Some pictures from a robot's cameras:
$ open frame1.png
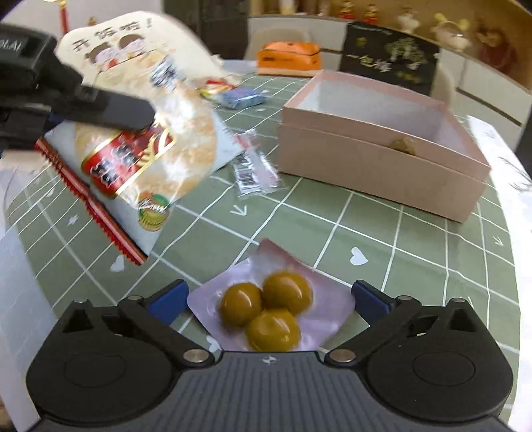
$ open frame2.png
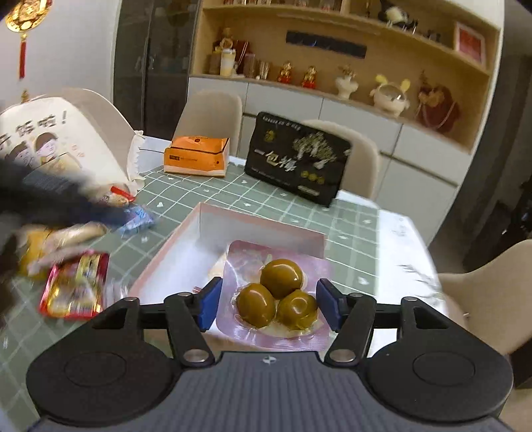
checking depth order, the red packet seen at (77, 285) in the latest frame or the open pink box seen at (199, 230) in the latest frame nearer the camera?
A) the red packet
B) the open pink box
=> A) the red packet
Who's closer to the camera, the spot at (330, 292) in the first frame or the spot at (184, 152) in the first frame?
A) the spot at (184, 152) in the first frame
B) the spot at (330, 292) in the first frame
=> A) the spot at (184, 152) in the first frame
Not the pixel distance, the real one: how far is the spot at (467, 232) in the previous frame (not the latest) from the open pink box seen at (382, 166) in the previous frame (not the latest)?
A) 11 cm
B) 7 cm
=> A) 11 cm
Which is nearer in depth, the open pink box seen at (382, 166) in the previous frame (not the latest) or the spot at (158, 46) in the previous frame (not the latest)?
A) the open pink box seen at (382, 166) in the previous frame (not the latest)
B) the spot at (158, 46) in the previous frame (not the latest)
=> A) the open pink box seen at (382, 166) in the previous frame (not the latest)
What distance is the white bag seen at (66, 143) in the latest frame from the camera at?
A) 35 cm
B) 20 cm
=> A) 35 cm
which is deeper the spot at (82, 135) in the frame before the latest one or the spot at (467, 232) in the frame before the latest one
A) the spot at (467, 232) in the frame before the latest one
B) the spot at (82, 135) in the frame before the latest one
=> A) the spot at (467, 232) in the frame before the latest one
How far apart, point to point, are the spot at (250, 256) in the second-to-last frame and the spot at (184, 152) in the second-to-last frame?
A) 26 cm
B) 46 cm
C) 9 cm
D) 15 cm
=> C) 9 cm
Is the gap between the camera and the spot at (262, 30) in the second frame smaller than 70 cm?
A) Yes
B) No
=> B) No
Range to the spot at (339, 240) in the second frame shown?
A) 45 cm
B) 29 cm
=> A) 45 cm
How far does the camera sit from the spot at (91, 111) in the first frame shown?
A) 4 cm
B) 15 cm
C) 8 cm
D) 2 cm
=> C) 8 cm
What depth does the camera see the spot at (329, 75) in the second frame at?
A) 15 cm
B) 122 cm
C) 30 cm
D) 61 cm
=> B) 122 cm
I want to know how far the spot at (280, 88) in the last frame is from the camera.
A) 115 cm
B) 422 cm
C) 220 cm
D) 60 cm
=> A) 115 cm
